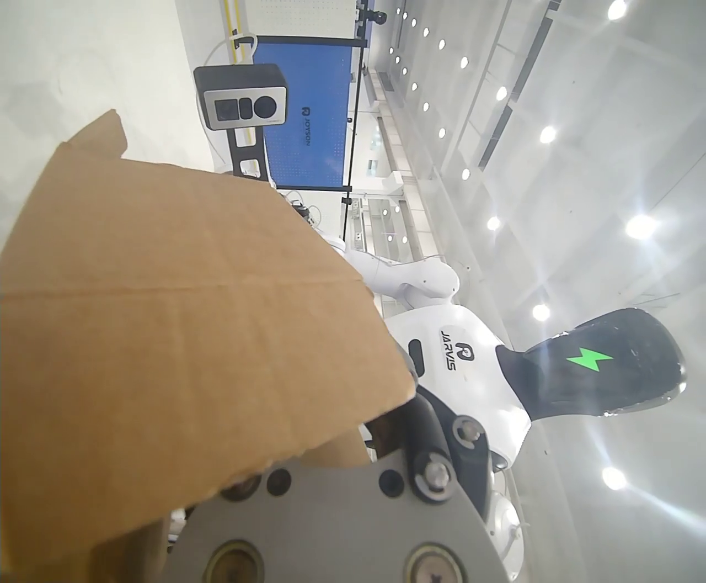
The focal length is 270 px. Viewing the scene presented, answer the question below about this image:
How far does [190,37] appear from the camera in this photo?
59.82 inches

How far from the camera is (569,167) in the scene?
362.8cm

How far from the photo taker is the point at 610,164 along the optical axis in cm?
312.9

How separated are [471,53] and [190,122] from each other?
6.899 meters

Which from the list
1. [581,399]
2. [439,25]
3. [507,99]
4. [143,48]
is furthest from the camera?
[439,25]

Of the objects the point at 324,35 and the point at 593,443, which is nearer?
the point at 324,35

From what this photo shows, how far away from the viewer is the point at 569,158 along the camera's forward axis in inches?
142.31

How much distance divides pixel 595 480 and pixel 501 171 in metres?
4.917

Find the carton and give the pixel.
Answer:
[165, 308]

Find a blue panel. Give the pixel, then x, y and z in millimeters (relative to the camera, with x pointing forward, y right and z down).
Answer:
(309, 127), at (2775, -302, -1811)

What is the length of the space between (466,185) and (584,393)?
20.145ft

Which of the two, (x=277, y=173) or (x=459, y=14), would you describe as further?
(x=459, y=14)

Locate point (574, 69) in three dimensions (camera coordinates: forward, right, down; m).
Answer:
(3.390, 3.427, -3.273)

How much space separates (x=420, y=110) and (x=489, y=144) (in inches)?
100.30

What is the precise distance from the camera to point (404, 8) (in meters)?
6.016

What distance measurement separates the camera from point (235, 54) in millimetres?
2133

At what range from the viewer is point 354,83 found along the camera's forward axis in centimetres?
260.8

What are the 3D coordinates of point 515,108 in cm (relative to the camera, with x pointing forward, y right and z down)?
(435.7, 312.1, -328.2)

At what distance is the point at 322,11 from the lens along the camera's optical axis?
2.033 m
